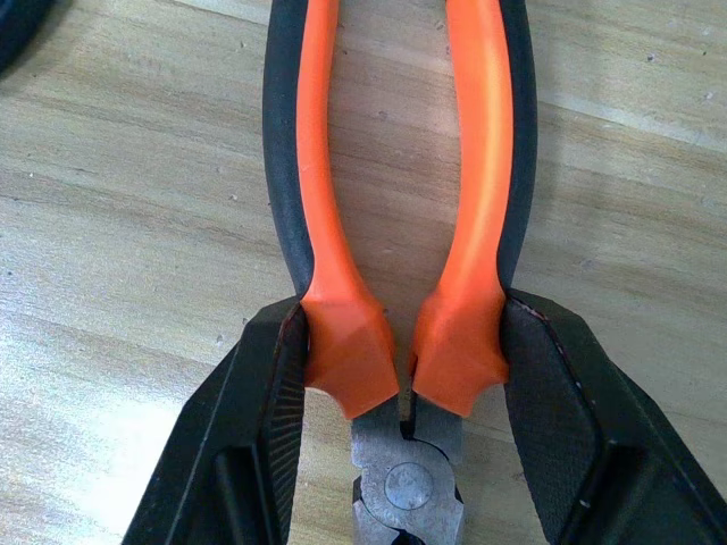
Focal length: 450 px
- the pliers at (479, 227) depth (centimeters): 8.7
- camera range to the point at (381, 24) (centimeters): 10.5
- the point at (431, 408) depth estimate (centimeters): 9.0
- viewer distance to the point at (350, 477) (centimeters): 10.2
